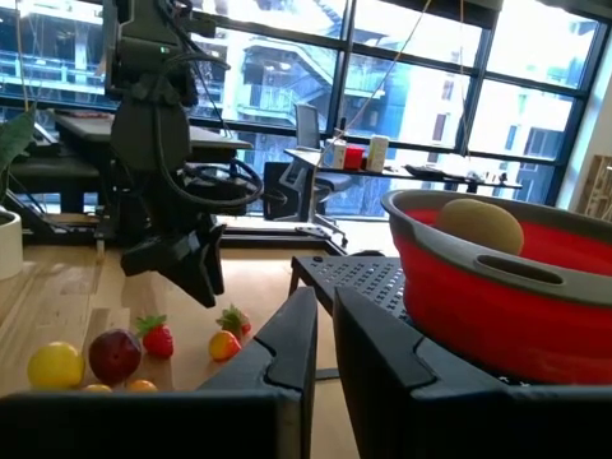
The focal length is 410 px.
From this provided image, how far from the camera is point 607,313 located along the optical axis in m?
0.18

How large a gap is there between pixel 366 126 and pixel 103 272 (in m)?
3.36

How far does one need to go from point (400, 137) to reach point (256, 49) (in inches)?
58.84

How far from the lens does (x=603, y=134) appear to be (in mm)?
4030

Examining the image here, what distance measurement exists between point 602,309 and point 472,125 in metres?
4.22

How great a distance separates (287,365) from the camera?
6.4 cm

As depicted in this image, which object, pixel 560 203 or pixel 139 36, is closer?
pixel 139 36

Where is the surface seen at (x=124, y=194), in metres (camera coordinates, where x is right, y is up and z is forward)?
(-0.310, 0.060, 0.691)

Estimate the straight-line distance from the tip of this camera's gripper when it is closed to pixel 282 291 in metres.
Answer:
0.53

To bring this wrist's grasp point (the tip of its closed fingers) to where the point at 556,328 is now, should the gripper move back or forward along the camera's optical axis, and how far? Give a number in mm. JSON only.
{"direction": "forward", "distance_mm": 86}

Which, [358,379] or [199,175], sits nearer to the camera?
[358,379]

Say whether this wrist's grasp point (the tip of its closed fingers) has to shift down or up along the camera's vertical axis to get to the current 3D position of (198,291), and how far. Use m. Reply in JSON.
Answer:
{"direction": "down", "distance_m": 0.046}

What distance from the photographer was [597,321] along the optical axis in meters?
0.18

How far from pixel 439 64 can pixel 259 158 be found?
1.82 m

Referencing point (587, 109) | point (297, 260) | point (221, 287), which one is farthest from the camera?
point (587, 109)

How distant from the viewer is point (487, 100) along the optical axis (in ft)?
13.04

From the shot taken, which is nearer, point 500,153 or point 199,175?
point 199,175

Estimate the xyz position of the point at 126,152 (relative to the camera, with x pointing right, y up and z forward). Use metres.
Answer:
(-0.143, 0.062, 0.324)

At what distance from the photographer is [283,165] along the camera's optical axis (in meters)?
3.50

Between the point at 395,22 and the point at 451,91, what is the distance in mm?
816

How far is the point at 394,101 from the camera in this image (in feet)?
12.20

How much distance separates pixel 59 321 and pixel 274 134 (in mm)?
3224

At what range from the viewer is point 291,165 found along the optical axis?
11.209 ft

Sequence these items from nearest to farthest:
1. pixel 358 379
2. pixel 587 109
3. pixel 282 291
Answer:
pixel 358 379
pixel 282 291
pixel 587 109

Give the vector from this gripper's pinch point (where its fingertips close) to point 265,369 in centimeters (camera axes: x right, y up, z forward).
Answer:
(-1.3, -0.3, -4.6)

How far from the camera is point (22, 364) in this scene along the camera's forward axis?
0.38 metres

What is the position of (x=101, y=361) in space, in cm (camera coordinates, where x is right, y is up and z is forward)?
(-18.6, -12.0, 36.7)
